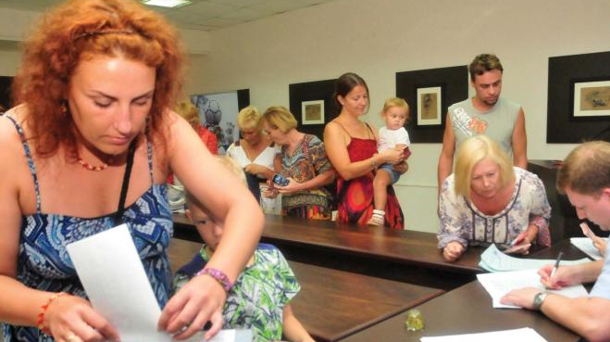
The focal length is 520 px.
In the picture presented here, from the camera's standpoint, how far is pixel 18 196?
88 cm

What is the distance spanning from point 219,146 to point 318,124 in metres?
1.96

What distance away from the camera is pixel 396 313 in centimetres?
166

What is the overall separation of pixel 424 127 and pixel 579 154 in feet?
14.0

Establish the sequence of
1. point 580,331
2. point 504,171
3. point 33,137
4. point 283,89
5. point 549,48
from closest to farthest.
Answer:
point 33,137 → point 580,331 → point 504,171 → point 549,48 → point 283,89

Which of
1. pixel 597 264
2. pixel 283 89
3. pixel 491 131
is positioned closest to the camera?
pixel 597 264

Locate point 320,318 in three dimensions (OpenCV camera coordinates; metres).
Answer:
(0.05, 0.49, 1.75)

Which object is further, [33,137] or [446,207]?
[446,207]

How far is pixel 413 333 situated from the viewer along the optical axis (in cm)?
147

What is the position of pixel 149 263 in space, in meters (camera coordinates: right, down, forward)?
(-0.30, 0.18, 1.01)

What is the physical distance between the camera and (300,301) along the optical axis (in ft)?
6.40

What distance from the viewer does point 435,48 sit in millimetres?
5628

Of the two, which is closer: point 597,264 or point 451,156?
point 597,264

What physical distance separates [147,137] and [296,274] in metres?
1.46

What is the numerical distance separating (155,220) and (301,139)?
9.52 ft

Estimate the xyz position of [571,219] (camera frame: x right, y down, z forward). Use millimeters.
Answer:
(1912, 345, 3741)

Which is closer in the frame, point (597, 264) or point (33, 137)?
point (33, 137)

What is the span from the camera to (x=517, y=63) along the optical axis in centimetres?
505

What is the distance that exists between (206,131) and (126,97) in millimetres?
3876

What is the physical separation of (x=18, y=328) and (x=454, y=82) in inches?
202

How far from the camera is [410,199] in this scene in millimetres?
6052

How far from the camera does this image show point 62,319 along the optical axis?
2.44 ft

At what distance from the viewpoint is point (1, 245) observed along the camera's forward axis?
862mm
